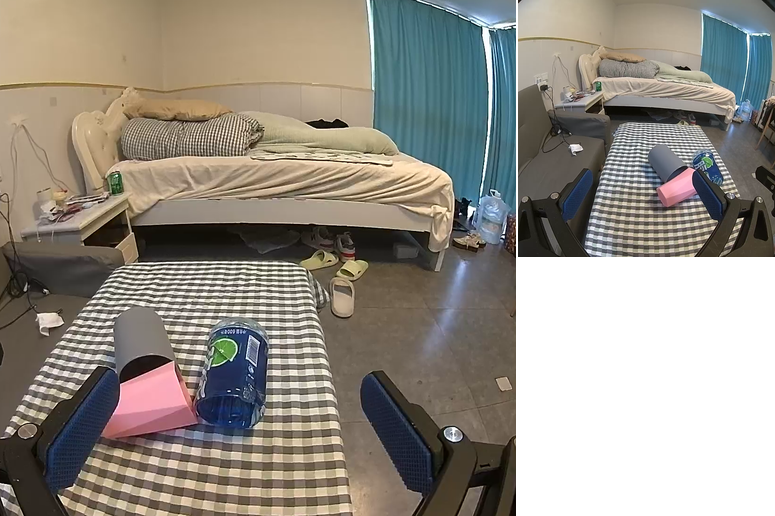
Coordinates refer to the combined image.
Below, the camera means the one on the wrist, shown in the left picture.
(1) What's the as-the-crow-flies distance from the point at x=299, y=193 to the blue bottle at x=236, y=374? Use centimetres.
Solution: 130 cm
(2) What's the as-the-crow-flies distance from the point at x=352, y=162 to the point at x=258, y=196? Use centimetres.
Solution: 54 cm
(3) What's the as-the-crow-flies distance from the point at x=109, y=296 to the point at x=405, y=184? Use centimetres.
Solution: 145 cm
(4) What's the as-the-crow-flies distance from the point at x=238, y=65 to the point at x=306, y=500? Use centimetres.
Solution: 313 cm
